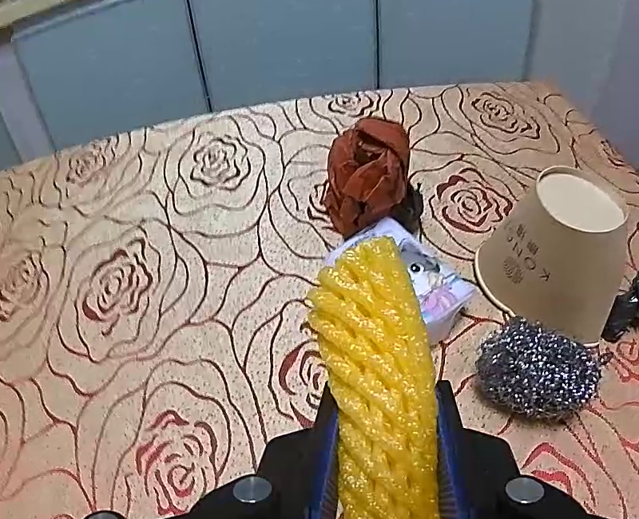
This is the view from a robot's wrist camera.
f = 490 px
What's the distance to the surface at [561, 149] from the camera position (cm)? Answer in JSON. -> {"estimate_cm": 38.2}
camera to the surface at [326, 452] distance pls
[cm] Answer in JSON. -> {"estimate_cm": 9.0}
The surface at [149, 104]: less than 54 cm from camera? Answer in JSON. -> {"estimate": false}
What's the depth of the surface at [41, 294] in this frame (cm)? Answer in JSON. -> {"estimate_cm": 32.6}
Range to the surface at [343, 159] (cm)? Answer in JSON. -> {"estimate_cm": 28.9}
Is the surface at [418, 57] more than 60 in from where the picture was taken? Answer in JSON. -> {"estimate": false}
